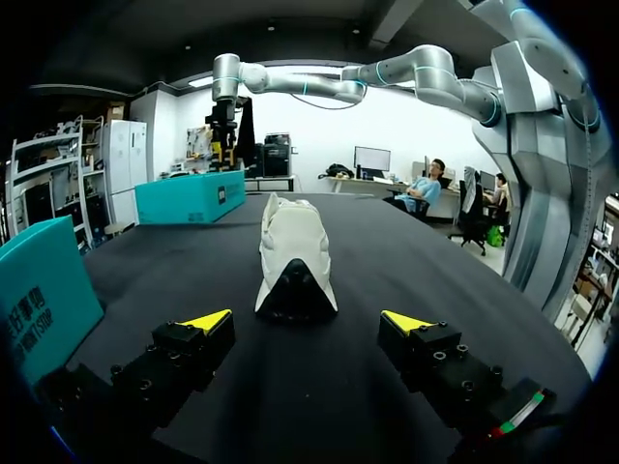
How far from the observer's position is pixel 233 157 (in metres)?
2.393

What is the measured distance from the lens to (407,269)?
1.029 ft

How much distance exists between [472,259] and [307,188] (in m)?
3.089

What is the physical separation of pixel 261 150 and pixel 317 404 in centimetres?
295.2

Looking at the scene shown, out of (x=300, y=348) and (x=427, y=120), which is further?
(x=427, y=120)

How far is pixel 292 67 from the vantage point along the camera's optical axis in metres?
2.316

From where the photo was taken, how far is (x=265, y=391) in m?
0.124

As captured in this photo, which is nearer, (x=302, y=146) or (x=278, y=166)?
(x=278, y=166)

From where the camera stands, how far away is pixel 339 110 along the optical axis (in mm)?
2878

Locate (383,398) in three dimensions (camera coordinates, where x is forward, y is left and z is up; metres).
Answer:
(0.114, -0.059, -0.126)

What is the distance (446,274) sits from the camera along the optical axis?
0.954 feet

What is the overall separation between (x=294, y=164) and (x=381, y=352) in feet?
10.749

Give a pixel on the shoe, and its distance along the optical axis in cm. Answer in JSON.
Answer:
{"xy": [294, 255], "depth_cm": 18.9}

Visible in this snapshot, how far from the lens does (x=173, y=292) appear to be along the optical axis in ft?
0.765

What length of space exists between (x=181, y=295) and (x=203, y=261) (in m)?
0.102

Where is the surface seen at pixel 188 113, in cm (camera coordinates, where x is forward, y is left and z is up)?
(284.4, 226.0, 233.0)

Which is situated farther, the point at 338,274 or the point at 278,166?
the point at 278,166

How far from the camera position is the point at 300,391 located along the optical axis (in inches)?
4.98
